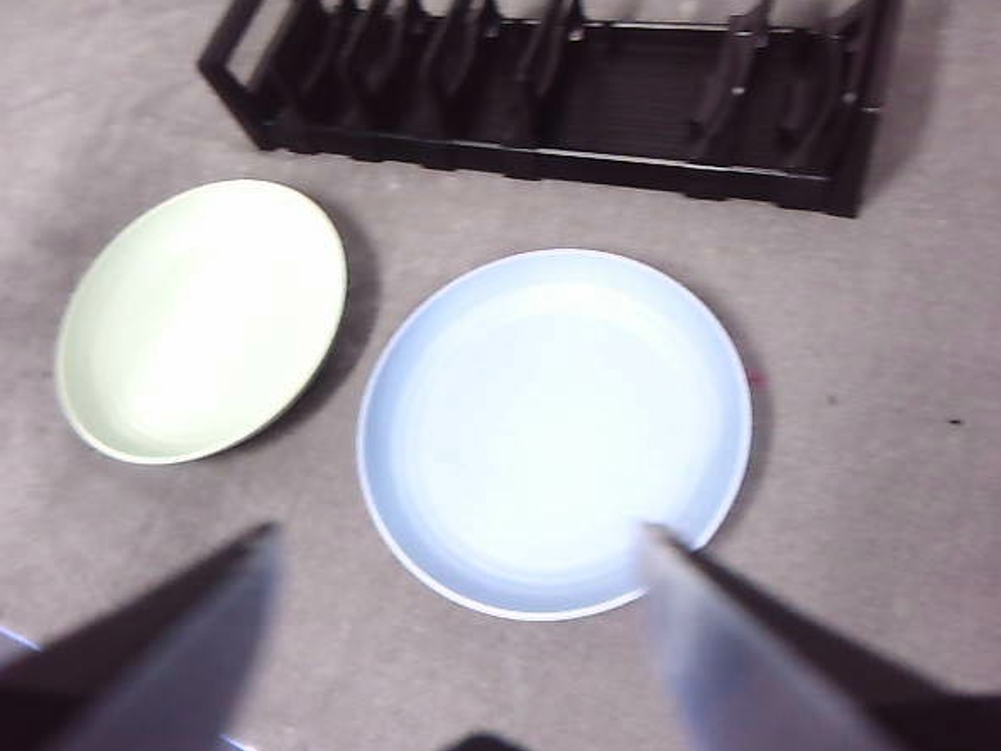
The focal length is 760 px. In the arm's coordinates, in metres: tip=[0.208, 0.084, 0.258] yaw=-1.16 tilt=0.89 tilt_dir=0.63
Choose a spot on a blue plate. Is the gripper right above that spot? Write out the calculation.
Blue plate: pixel (555, 428)
Going straight down, the gripper lands at: (605, 700)
Offset right in the image ~ -0.017 m
Offset up in the image ~ 0.134 m
Image right, in the arm's axes = (cos(yaw), sin(yaw)) = (cos(-1.16), sin(-1.16)) = (0.399, -0.917)
Image up, in the arm's axes = (-sin(yaw), cos(yaw)) = (0.917, 0.399)
Move = offset right * image right + offset up * image up = -0.017 * (0.399, -0.917) + 0.134 * (0.917, 0.399) = (0.116, 0.069) m
New position = tip + move = (0.208, 0.084) + (0.116, 0.069) = (0.324, 0.153) m
Length of the move = sqrt(0.116**2 + 0.069**2) = 0.135 m
Lined up (within 0.02 m)? 0.135 >= 0.02, so no
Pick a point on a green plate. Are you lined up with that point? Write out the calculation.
Green plate: pixel (202, 317)
Going straight down, the gripper lands at: (605, 700)
Offset right in the image ~ -0.247 m
Offset up in the image ~ 0.237 m
Image right, in the arm's axes = (cos(yaw), sin(yaw)) = (cos(-1.16), sin(-1.16)) = (0.399, -0.917)
Image up, in the arm's axes = (-sin(yaw), cos(yaw)) = (0.917, 0.399)
Move = offset right * image right + offset up * image up = -0.247 * (0.399, -0.917) + 0.237 * (0.917, 0.399) = (0.119, 0.321) m
New position = tip + move = (0.208, 0.084) + (0.119, 0.321) = (0.327, 0.405) m
Length of the move = sqrt(0.119**2 + 0.321**2) = 0.342 m
Lined up (within 0.02 m)? 0.342 >= 0.02, so no
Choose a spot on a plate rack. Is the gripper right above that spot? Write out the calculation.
Plate rack: pixel (562, 85)
Going straight down, the gripper lands at: (605, 700)
Offset right in the image ~ -0.001 m
Offset up in the image ~ 0.361 m
Image right, in the arm's axes = (cos(yaw), sin(yaw)) = (cos(-1.16), sin(-1.16)) = (0.399, -0.917)
Image up, in the arm's axes = (-sin(yaw), cos(yaw)) = (0.917, 0.399)
Move = offset right * image right + offset up * image up = -0.001 * (0.399, -0.917) + 0.361 * (0.917, 0.399) = (0.331, 0.145) m
New position = tip + move = (0.208, 0.084) + (0.331, 0.145) = (0.539, 0.229) m
Length of the move = sqrt(0.331**2 + 0.145**2) = 0.361 m
Lined up (within 0.02 m)? 0.361 >= 0.02, so no
